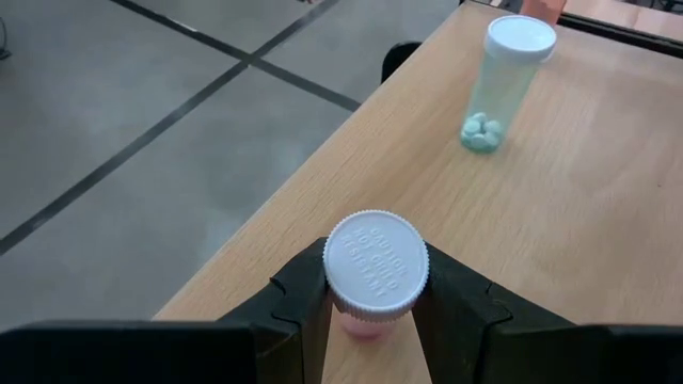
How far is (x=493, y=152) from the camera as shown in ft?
0.574

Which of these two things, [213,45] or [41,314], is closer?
[41,314]

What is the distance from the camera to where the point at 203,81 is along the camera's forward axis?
1800 mm

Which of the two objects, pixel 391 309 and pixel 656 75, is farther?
pixel 656 75

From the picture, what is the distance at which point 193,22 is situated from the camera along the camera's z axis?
2.145 metres

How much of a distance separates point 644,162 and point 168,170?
5.138ft

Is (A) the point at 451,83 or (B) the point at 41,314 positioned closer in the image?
(A) the point at 451,83

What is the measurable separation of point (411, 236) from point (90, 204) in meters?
1.643

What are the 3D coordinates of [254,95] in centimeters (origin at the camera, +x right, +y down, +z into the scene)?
(-44.2, -49.4, 170.8)

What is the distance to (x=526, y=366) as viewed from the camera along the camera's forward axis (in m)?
0.050

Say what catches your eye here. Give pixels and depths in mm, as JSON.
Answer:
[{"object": "white-capped pink bottle", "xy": [375, 274], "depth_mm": 84}, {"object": "shelf", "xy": [555, 223], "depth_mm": 150}]

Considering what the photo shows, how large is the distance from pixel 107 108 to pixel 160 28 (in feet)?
2.366

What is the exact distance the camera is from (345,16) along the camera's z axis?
2.104 meters

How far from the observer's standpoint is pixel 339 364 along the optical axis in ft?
0.401

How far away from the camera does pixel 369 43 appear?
192.7cm

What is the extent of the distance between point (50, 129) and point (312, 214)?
6.772 feet

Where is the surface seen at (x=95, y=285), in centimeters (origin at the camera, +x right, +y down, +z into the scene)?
(-85.1, 30.9, 117.2)

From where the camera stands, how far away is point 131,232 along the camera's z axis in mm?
1287
